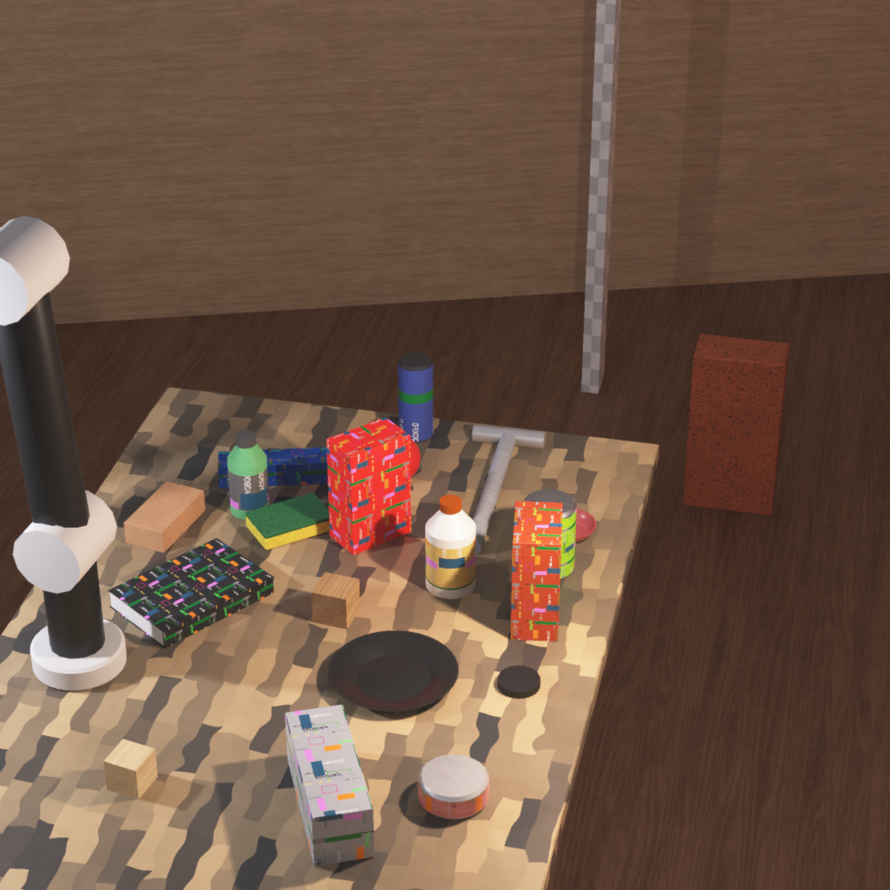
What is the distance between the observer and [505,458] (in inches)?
122.83

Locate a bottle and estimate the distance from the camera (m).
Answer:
(450, 550), 2.815 m

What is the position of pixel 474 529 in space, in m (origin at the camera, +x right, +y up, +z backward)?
(0.040, -0.114, -2.829)

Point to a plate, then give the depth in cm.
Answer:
(393, 670), 271.7 cm

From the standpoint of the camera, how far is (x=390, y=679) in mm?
2702

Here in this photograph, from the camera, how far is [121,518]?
3025 millimetres

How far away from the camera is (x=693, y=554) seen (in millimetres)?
4519

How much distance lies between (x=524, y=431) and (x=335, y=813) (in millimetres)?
943

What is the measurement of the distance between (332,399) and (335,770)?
2680mm

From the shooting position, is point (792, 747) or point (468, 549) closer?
point (468, 549)

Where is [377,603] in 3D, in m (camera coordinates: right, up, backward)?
(-0.092, -0.217, -2.848)

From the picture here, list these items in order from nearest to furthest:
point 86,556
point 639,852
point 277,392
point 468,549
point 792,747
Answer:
point 86,556
point 468,549
point 639,852
point 792,747
point 277,392

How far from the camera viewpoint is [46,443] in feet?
8.270

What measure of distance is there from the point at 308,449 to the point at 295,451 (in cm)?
2.1

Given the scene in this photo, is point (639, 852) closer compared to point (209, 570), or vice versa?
point (209, 570)

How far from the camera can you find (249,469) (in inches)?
117.17

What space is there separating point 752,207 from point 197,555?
9.628ft

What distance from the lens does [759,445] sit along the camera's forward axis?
14.935ft

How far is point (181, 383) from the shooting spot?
5.142 metres
